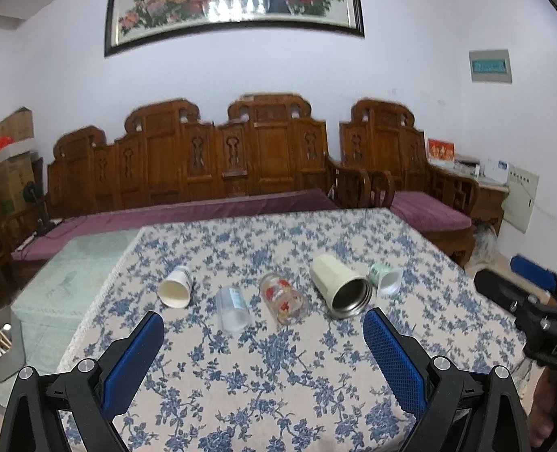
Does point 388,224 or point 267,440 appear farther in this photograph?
point 388,224

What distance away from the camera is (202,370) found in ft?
1.09

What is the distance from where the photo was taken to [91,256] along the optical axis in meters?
0.66

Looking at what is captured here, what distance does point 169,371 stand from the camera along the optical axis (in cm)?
32.5

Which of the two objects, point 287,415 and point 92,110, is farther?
point 92,110

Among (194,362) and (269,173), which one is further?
(269,173)

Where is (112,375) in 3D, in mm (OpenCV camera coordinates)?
(-54, 49, 57)

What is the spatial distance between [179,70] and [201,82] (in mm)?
180

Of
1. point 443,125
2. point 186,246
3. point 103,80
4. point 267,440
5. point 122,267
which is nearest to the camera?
point 267,440

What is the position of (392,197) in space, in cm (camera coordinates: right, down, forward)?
(51.6, -13.5, 104.6)

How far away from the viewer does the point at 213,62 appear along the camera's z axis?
1296mm

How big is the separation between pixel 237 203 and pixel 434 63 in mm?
1940

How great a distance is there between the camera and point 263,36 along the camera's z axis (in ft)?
4.16

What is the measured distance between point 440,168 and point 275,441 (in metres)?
1.81

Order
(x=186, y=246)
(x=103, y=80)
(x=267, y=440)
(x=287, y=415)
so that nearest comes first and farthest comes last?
1. (x=267, y=440)
2. (x=287, y=415)
3. (x=186, y=246)
4. (x=103, y=80)

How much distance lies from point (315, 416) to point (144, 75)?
6.086 feet

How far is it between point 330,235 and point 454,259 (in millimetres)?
1025

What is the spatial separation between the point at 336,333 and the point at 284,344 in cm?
9.7

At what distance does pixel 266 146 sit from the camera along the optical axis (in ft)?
4.88

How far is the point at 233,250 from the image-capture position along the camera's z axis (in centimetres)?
68.8

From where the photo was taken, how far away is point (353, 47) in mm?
1344

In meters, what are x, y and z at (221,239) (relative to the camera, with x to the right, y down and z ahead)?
(-0.176, 0.041, 0.753)

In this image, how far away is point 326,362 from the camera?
0.35 m
